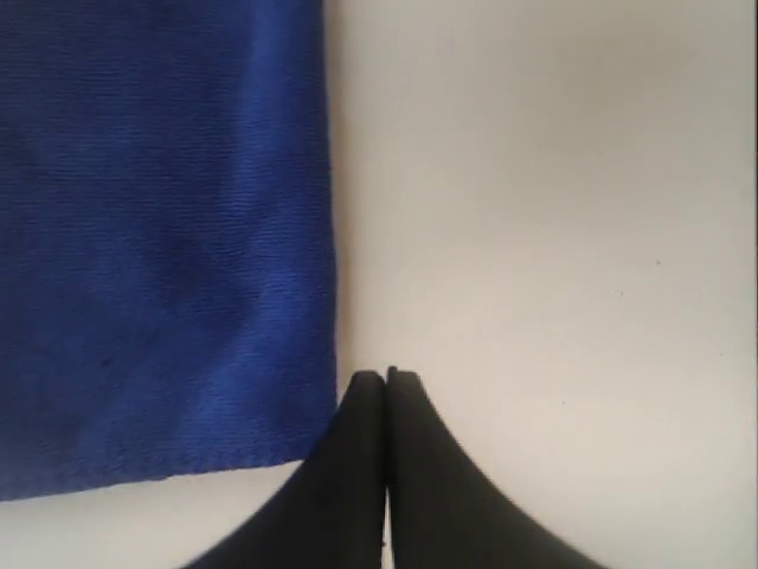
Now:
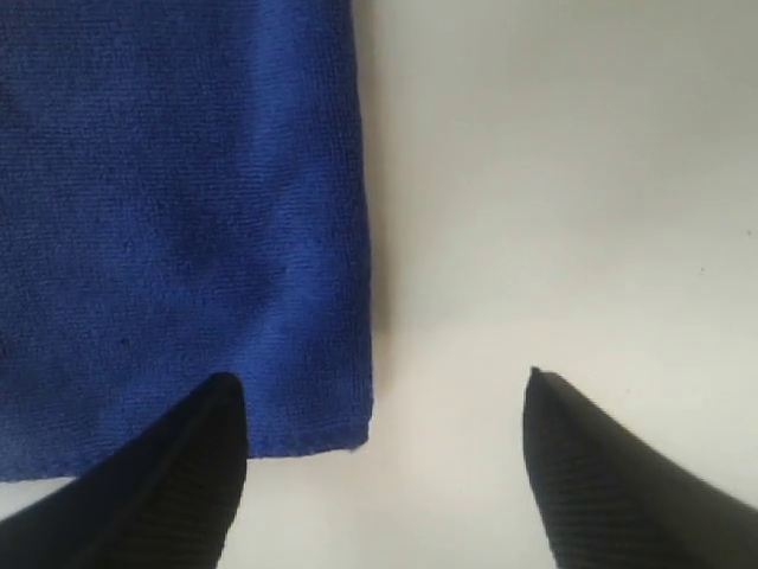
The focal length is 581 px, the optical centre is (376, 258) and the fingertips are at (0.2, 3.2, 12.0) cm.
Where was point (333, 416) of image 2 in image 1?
[302, 427]
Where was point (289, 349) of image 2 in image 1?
[261, 366]
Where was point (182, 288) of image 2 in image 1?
[165, 311]
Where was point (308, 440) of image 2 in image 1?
[278, 450]
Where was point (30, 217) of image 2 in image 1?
[28, 246]
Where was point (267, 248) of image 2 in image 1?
[244, 274]
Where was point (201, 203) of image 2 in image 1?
[187, 234]
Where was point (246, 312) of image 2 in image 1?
[223, 333]
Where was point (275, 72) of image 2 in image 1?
[259, 121]
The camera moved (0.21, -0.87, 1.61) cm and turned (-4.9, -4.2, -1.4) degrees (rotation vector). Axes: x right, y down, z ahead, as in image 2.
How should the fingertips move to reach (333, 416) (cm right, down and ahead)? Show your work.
Same point in image 1: (302, 427)
Lens distortion: small
With the camera's turn undone = (302, 427) rotated by (4.9, 4.2, 1.4) degrees = (343, 372)
Parallax in y = 372 − 416 = -44 px
Pixels from centre = 372 − 258 = 114 px
Depth = (focal length × move down − pixels from centre × move ahead) / parallax = (581 × (-0.87) − 114 × 1.61) / (-44) = (-505.47 − 183.54) / (-44) = -689.01 / (-44) = 15.7 cm
Right of the camera = (x − centre x) × depth / focal length = (333 − 376) × 15.7 / 581 = -1.2 cm
Down from the camera = (y − centre y) × depth / focal length = (416 − 258) × 15.7 / 581 = 4.3 cm
Offset = (right, down, depth) − fingertips = (-1.2, 4.3, 15.7) − (0.2, 3.2, 12.0) = (-1.4, 1.1, 3.7) cm
If I closed now, would that point be between the fingertips? no
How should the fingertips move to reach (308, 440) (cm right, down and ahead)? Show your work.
Same point in image 1: (278, 450)
Lens distortion: small
With the camera's turn undone = (278, 450) rotated by (4.9, 4.2, 1.4) degrees = (319, 393)
Parallax in y = 393 − 440 = -47 px
Pixels from centre = 393 − 258 = 135 px
Depth = (focal length × move down − pixels from centre × move ahead) / parallax = (581 × (-0.87) − 135 × 1.61) / (-47) = (-505.47 − 217.35) / (-47) = -722.82 / (-47) = 15.4 cm
Right of the camera = (x − centre x) × depth / focal length = (308 − 376) × 15.4 / 581 = -1.8 cm
Down from the camera = (y − centre y) × depth / focal length = (440 − 258) × 15.4 / 581 = 4.8 cm
Offset = (right, down, depth) − fingertips = (-1.8, 4.8, 15.4) − (0.2, 3.2, 12.0) = (-2.0, 1.6, 3.4) cm
If I closed now, would that point be between the fingertips? no
